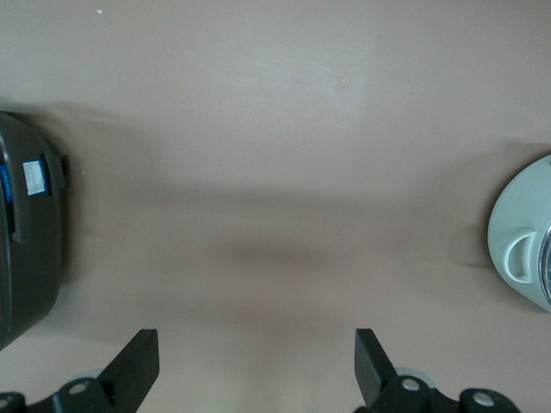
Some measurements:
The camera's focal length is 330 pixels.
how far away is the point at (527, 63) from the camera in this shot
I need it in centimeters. I'd say 48.2 centimeters.
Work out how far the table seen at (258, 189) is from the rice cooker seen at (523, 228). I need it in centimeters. 37.3 centimeters or so.
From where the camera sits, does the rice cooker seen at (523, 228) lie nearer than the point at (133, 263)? Yes.
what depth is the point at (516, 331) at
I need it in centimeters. Somewhere near 57.8 centimeters.
